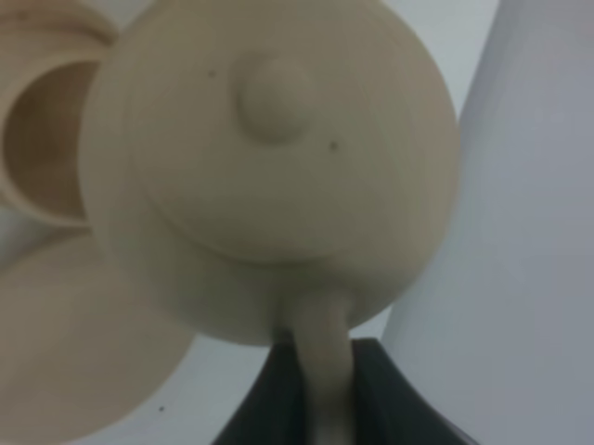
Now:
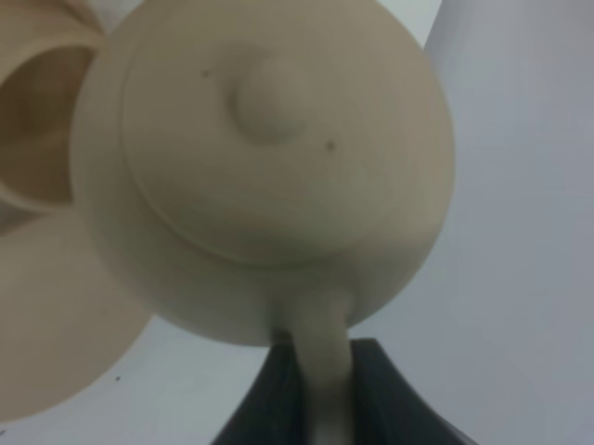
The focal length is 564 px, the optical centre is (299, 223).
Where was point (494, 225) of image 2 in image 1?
[555, 255]
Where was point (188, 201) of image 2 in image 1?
[167, 193]
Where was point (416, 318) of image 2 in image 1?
[475, 357]
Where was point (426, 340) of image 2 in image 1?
[488, 381]
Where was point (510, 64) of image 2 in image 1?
[562, 85]
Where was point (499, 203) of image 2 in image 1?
[560, 231]
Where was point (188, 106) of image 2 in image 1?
[169, 99]
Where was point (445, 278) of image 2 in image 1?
[506, 313]
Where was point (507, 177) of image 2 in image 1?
[566, 203]
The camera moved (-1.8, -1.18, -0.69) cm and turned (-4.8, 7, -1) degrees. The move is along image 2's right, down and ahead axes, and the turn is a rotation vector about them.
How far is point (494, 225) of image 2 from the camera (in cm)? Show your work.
Same point in image 1: (555, 255)
Lens distortion: small
With the camera's turn undone = (555, 255) rotated by (4.8, -7, 1) degrees = (475, 211)
Shift in x = 475 - 494 = -19 px
Pixels from centre = 475 - 299 = 176 px
Depth = (focal length * move right - pixels from centre * move ahead) / shift = (564 * (-1.8) - 176 * (-0.69)) / (-19) = (-1015.2 - (-121.44)) / (-19) = -893.76 / (-19) = 47.0 cm
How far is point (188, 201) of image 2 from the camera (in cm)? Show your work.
Same point in image 1: (167, 193)
Lens distortion: small
With the camera's turn undone = (167, 193) rotated by (4.8, -7, 1) degrees = (91, 140)
Shift in x = 91 - 188 = -97 px
Pixels from centre = 91 - 299 = -208 px
Depth = (focal length * move right - pixels from centre * move ahead) / shift = (564 * (-1.8) - (-208) * (-0.69)) / (-97) = (-1015.2 - 143.52) / (-97) = -1158.72 / (-97) = 11.9 cm
